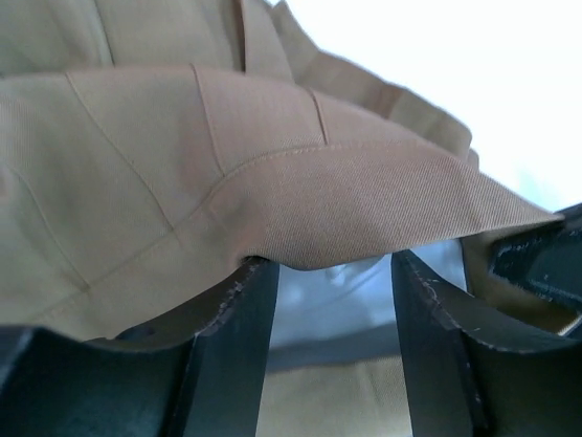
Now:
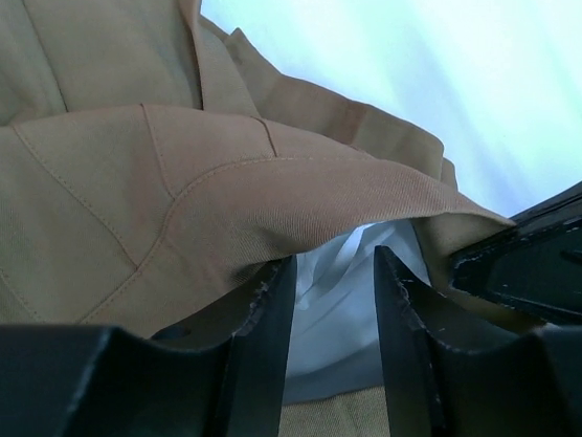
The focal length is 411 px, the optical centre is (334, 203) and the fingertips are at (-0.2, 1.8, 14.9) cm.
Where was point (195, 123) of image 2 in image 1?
[246, 94]
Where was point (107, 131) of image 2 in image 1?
[158, 92]
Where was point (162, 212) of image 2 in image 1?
[209, 184]
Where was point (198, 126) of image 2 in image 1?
[249, 99]
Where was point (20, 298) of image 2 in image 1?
[58, 240]
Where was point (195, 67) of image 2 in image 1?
[239, 35]
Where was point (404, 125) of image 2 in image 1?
[436, 112]
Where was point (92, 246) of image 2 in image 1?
[130, 205]
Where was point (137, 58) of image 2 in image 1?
[184, 20]
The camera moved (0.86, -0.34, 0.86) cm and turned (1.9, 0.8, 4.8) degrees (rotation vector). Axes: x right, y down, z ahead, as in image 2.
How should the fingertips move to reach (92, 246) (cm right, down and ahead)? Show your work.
Match in image 1: (130, 205)
Lens distortion: small
Without the rotation = (130, 205) rotated by (-1.9, -0.8, -4.8) degrees = (124, 236)
Shift in x = 124 - 92 = 32 px
Pixels from centre = 124 - 334 = -210 px
Depth = (focal length × move right - pixels from centre × move ahead) / shift = (411 × 0.86 - (-210) × 0.86) / 32 = (353.46 - (-180.6)) / 32 = 534.06 / 32 = 16.7 cm
Right of the camera = (x - centre x) × depth / focal length = (92 - 334) × 16.7 / 411 = -9.8 cm
Down from the camera = (y - centre y) × depth / focal length = (246 - 203) × 16.7 / 411 = 1.7 cm
From the fingertips = (right, down, depth) - fingertips = (-9.8, 1.7, 16.7) - (-0.2, 1.8, 14.9) = (-9.6, -0.1, 1.8) cm
Between the fingers? no
